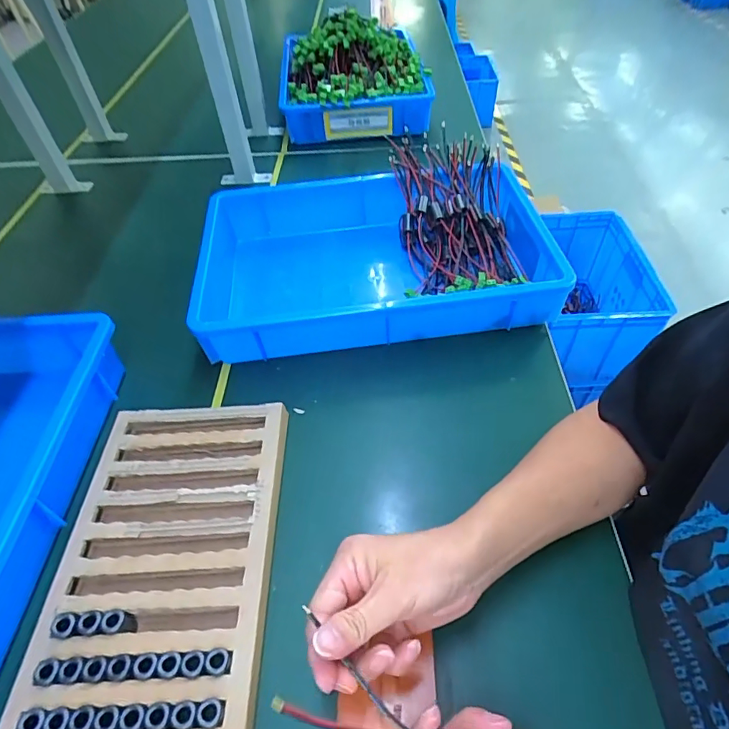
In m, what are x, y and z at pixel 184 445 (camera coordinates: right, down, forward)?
(-0.181, 0.082, 0.491)

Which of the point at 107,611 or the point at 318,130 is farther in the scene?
the point at 318,130

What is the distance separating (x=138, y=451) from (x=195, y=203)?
19.91 inches

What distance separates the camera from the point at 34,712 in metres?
0.34

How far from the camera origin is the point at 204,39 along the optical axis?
0.67 meters

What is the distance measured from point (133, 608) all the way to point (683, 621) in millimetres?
406

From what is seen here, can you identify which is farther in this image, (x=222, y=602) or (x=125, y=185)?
(x=125, y=185)

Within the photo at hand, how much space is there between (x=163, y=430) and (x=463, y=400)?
32.2cm

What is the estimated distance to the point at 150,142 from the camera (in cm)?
134.1

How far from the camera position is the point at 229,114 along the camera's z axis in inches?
29.80

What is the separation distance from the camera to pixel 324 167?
948mm

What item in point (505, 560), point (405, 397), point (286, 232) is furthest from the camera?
point (286, 232)

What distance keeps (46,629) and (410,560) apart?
0.29m

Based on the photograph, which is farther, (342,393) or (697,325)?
(342,393)

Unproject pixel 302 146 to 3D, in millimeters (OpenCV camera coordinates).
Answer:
(-111, -395, 898)

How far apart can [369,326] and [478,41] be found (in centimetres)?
213.1

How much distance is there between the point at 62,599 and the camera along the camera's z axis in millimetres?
391

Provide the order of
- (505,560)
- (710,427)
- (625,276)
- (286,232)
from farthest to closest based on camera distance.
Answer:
(625,276) → (286,232) → (505,560) → (710,427)

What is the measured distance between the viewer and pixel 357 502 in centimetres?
46.8

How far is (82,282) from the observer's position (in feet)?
2.75

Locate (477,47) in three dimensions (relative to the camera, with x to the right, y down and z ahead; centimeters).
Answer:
(49.7, -137.8, 213.5)

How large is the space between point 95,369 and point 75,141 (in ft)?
2.12

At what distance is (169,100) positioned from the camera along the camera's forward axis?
120.1cm
